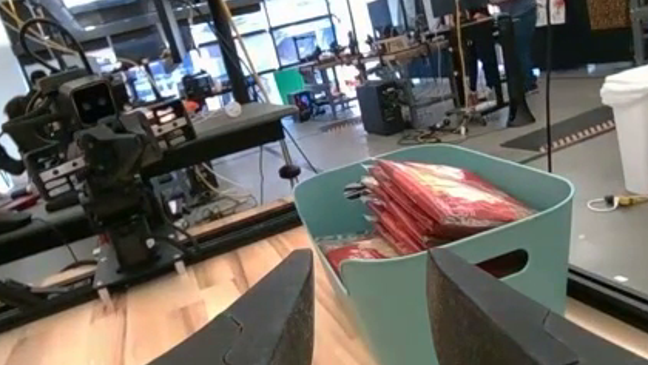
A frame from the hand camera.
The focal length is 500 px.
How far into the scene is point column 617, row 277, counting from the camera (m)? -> approx. 1.79 m
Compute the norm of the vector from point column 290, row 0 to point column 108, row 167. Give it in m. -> approx. 4.98 m
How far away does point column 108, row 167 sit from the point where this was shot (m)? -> approx. 0.55 m
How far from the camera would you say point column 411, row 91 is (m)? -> approx. 4.57 m
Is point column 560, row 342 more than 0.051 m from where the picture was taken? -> yep
